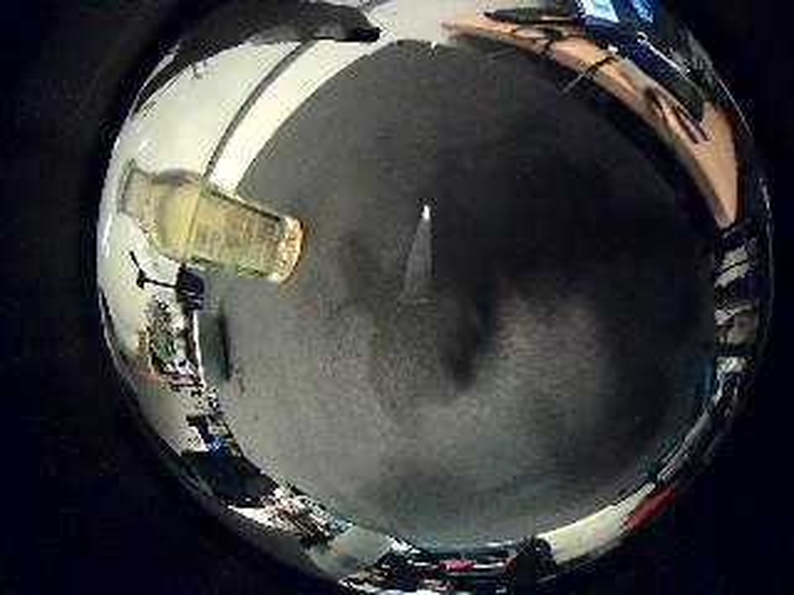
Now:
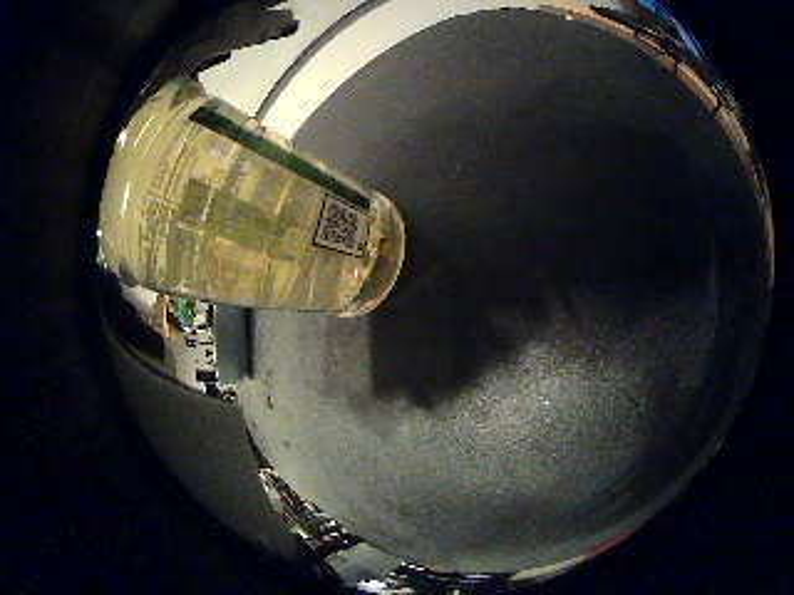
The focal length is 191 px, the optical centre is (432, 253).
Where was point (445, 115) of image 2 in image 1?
[318, 168]
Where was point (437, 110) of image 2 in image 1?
[316, 164]
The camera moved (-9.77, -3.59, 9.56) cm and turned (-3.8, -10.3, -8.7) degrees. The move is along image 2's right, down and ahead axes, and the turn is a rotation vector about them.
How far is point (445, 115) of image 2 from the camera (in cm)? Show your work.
In image 1: (318, 168)
Lens distortion: too large to triangulate
Estimated depth ~ 12.6 cm
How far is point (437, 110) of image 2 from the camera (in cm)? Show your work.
In image 1: (316, 164)
Lens distortion: too large to triangulate
Estimated depth ~ 13.1 cm
